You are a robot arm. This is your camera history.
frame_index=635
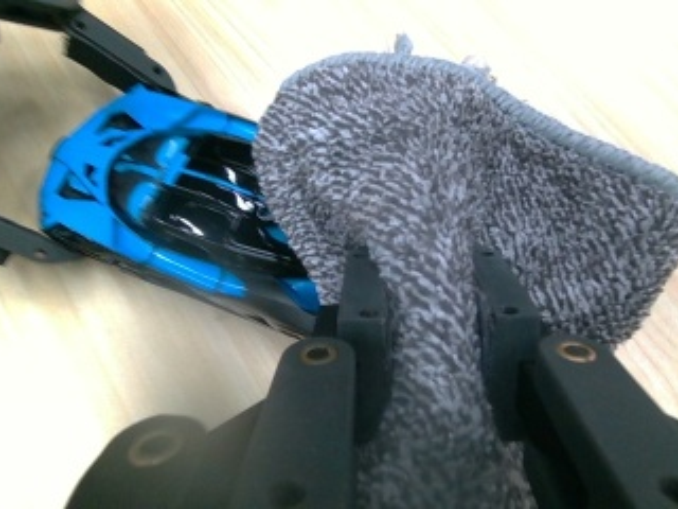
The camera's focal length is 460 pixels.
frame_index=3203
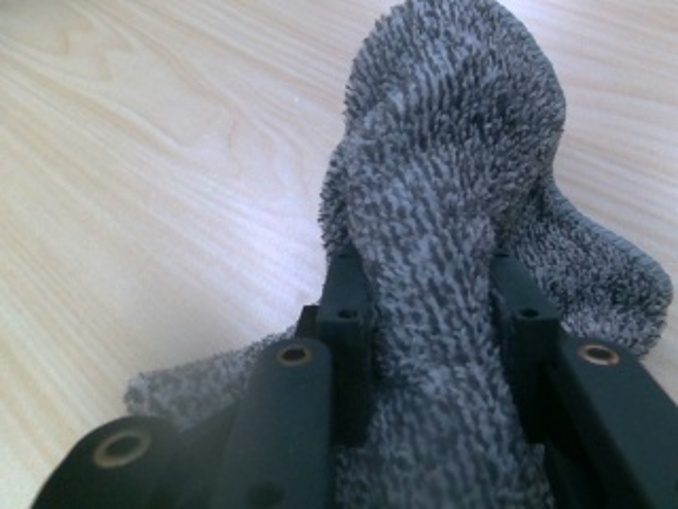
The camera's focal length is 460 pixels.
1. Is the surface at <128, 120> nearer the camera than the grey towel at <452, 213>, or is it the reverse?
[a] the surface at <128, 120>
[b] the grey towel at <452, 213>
[b]
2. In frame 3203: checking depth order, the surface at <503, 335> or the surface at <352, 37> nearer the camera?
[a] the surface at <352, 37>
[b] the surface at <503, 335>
[b]
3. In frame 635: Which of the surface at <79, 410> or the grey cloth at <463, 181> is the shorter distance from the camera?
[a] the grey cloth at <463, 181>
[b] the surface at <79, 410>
[a]
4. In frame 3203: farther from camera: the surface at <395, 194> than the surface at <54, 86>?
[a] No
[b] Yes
[a]
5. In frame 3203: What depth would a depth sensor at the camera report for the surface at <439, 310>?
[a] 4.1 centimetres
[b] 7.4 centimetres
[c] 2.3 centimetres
[b]
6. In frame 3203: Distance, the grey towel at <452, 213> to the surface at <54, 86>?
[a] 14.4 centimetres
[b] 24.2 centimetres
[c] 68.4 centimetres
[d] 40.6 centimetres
[b]
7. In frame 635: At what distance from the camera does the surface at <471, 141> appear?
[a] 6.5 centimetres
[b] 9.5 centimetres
[b]
